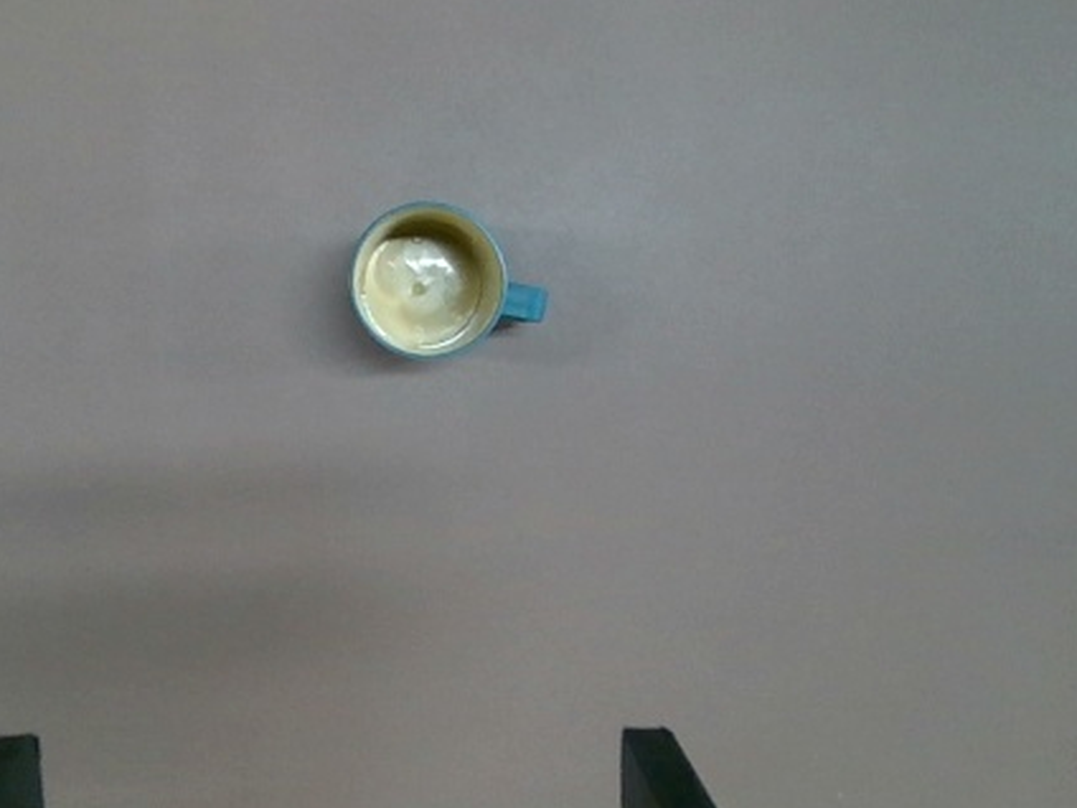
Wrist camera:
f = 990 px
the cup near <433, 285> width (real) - 86 millimeters
